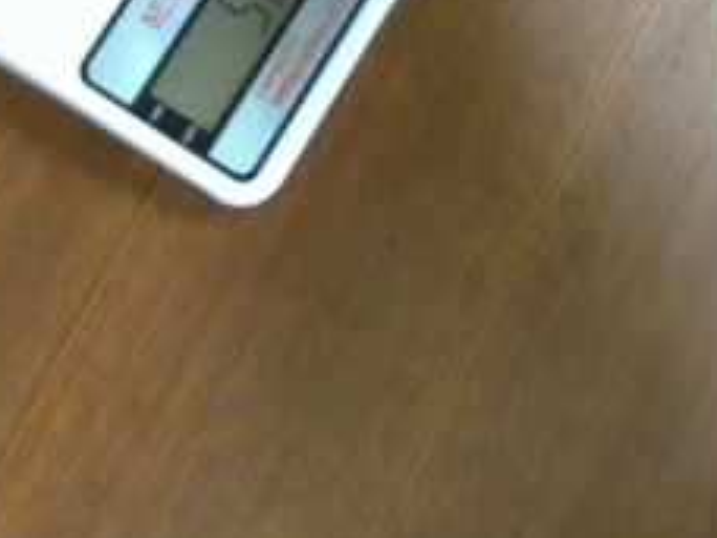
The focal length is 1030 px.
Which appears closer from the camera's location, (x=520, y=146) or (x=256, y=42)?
(x=256, y=42)

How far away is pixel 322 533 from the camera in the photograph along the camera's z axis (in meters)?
0.285

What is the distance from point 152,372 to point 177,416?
1.4 cm

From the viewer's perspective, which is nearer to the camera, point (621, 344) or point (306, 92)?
point (306, 92)

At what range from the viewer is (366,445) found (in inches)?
11.38

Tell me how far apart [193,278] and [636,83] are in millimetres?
142

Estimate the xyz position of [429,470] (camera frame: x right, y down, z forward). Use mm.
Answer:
(19, 56, 291)

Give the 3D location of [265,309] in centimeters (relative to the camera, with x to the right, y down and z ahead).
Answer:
(-2.7, 1.1, 28.9)

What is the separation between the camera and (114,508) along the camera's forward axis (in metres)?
0.279

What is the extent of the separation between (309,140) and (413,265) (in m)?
0.047

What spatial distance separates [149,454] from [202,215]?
0.069 metres

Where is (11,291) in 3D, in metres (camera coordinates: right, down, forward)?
(-0.098, 0.006, 0.280)

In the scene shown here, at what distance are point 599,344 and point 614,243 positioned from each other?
0.097ft

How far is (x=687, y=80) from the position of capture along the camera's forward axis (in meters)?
0.310

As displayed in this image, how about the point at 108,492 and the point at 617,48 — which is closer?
the point at 108,492

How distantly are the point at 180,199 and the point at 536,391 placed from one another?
0.376 ft

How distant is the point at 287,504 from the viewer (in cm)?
28.5

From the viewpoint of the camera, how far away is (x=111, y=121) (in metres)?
0.268

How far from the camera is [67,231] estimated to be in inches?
11.17

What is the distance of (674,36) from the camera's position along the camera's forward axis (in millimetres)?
311

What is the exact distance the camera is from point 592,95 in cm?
30.6
